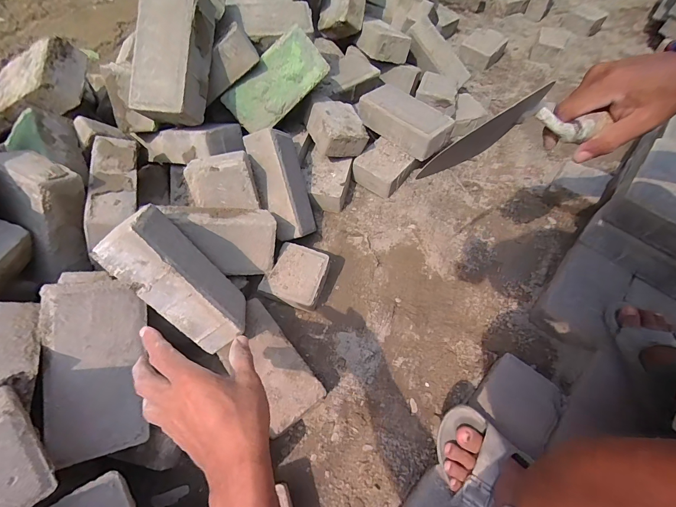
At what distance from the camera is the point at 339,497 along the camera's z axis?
19.22 inches

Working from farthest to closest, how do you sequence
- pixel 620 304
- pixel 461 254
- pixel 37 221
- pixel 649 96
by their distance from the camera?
pixel 461 254 > pixel 620 304 > pixel 37 221 > pixel 649 96

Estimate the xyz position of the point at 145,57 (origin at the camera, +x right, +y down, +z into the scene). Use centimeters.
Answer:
(-31.3, -31.8, 53.5)

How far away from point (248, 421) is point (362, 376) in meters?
0.343

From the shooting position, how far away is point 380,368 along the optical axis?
0.581m

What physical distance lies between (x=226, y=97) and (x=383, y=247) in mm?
428

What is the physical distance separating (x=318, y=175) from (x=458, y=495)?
1.987 feet

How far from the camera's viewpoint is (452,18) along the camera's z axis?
1.092m

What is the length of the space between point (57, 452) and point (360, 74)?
0.894 metres

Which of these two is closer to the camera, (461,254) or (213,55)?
(213,55)

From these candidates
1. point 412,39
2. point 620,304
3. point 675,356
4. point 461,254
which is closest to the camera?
point 675,356

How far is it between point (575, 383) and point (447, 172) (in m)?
0.501

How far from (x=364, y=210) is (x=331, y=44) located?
484 millimetres

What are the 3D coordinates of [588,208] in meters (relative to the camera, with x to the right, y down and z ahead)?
(0.543, -0.098, 0.715)

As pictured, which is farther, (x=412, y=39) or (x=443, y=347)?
(x=412, y=39)

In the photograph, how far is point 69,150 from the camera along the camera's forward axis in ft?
1.812

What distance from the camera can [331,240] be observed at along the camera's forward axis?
716 millimetres

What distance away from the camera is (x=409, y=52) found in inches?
33.27

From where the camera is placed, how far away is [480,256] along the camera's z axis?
2.313 ft

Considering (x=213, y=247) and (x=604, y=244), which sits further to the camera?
(x=604, y=244)

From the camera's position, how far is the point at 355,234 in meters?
0.718

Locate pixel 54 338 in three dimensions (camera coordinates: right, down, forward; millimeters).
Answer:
(-325, 98, 378)

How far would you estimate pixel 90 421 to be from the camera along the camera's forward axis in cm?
39.4
